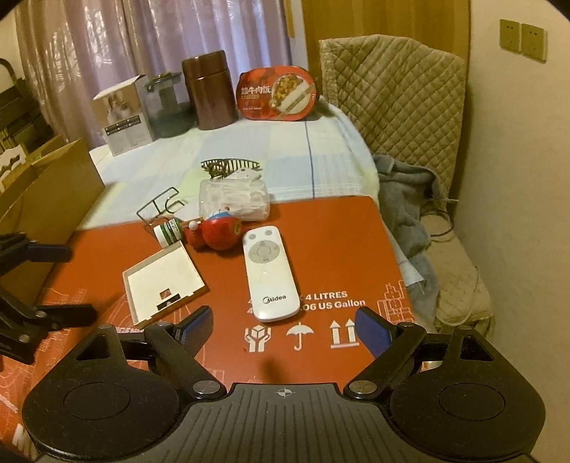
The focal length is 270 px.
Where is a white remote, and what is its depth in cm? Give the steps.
Position in the image: (269, 272)
Edge pixels: (247, 280), (290, 267)
Size in the image = sqrt((290 - 247)^2 + (280 - 267)^2) = 45 px
Real size: about 4.2 cm
Depth = focal length * real size / size in the image = 270 * 4.2 / 45 = 25.2 cm
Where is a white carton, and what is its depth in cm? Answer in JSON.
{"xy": [123, 116], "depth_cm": 53.0}
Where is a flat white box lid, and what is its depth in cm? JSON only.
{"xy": [164, 283], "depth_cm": 27.3}
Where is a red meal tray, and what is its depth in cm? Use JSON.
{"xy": [278, 96], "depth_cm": 53.4}
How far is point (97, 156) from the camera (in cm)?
63.4
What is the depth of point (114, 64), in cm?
108.0
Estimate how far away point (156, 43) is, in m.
1.03
